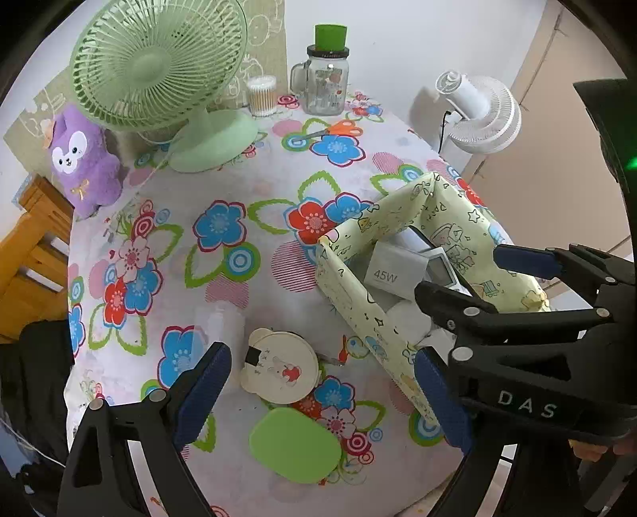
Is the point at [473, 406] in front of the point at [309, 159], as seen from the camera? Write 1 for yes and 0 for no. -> 1
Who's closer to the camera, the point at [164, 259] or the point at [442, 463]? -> The point at [442, 463].
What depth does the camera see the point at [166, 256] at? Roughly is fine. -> 28cm.
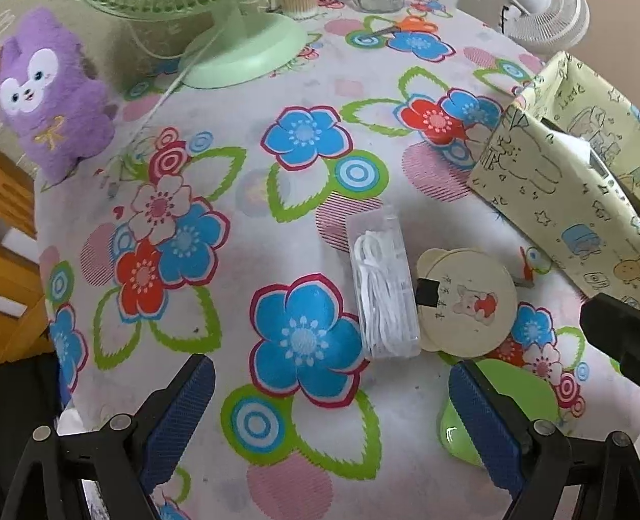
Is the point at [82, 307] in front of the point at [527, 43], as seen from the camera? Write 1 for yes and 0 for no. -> 1
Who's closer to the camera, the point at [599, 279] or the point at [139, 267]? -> The point at [599, 279].
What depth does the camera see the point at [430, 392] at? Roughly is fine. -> 18cm.
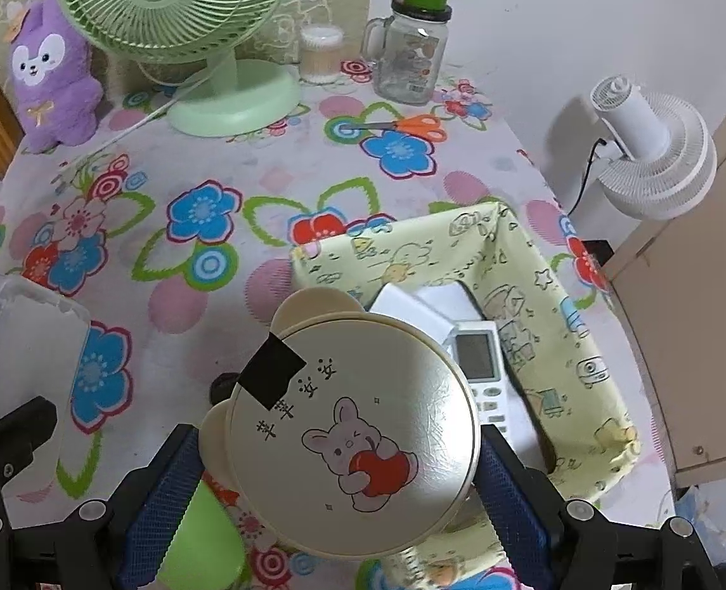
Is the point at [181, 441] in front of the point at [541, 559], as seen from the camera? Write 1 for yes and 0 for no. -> 0
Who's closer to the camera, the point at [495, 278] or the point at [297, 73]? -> The point at [495, 278].
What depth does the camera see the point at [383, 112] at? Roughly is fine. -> 46cm.
